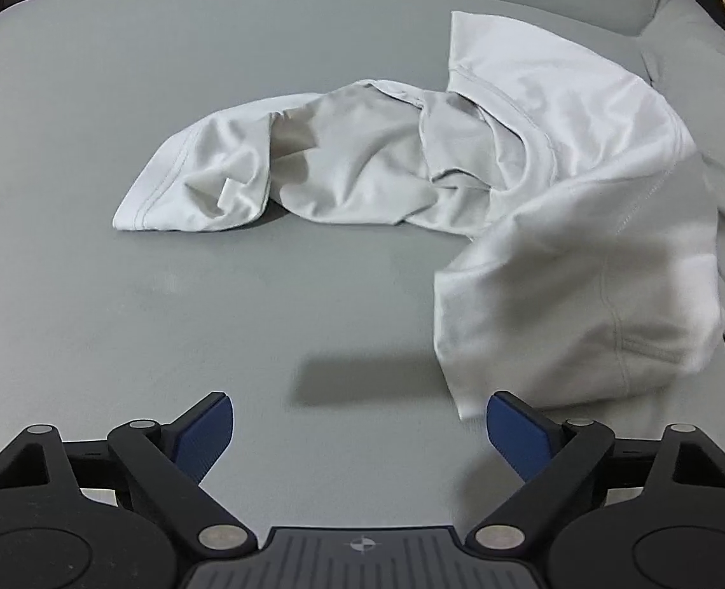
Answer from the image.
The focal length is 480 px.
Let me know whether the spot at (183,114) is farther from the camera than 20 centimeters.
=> yes
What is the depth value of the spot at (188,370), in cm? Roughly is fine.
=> Estimated at 21 centimeters.
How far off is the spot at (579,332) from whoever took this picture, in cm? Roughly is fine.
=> I'd estimate 21 centimeters.
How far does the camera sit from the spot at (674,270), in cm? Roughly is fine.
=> About 23 centimeters.
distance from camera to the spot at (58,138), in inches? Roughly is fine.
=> 11 inches.
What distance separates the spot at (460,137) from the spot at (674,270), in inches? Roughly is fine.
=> ~6 inches
